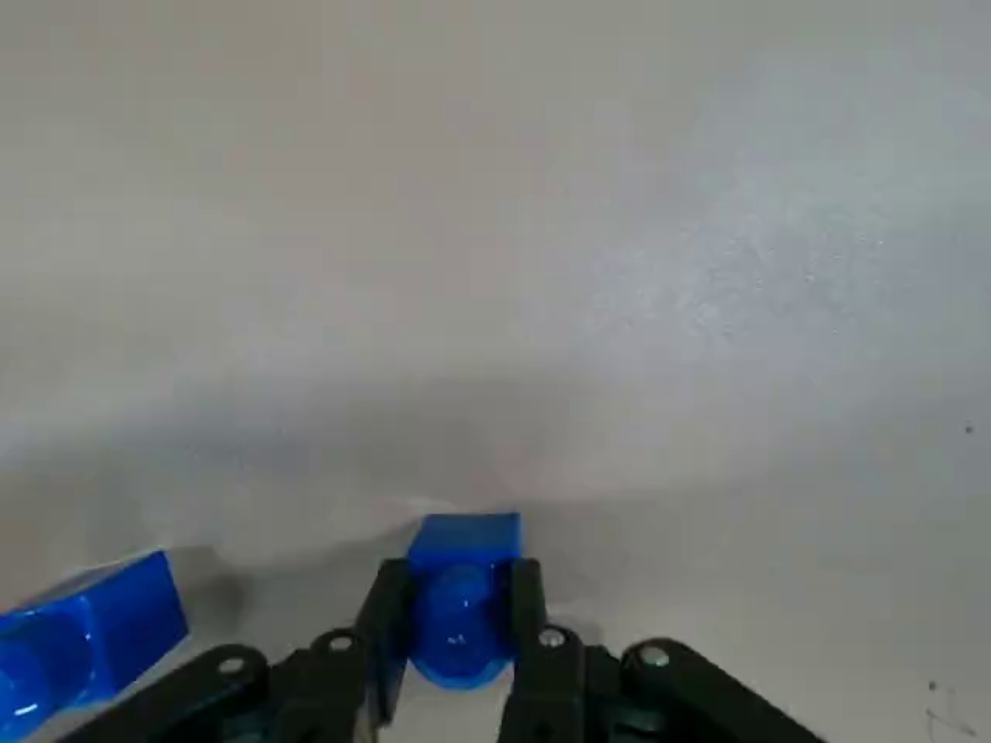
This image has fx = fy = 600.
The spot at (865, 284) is 0.0 cm above the table.
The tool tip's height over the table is 3.9 cm.
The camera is 19.2 cm above the table.
